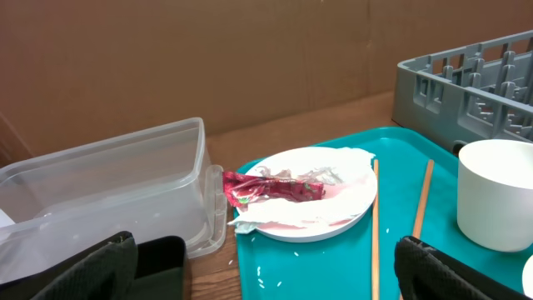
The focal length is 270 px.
Query: how far to the teal tray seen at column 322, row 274 from gripper tips in each direction
I need it in millimeters. Digits only. Positive means right and down and forward.
Result: [56, 156, 116]
